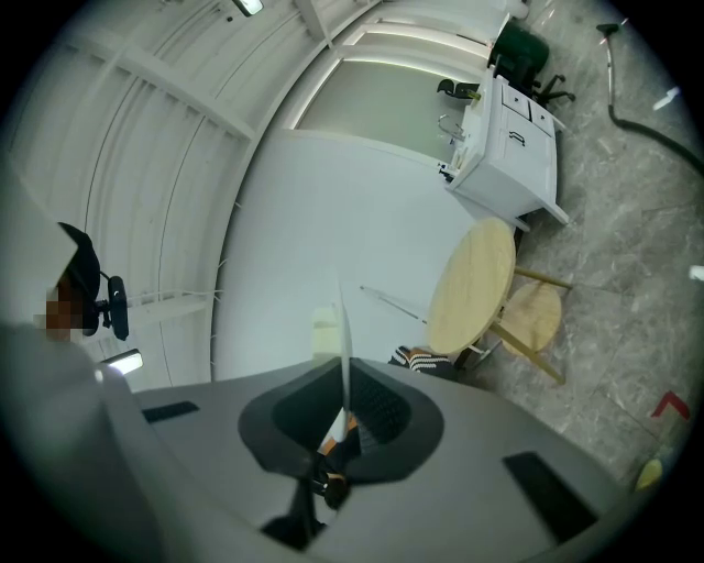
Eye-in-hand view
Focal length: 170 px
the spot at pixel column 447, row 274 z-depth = 73.5 cm
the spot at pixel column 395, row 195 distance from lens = 112.4 cm
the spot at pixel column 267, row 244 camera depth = 132.7 cm
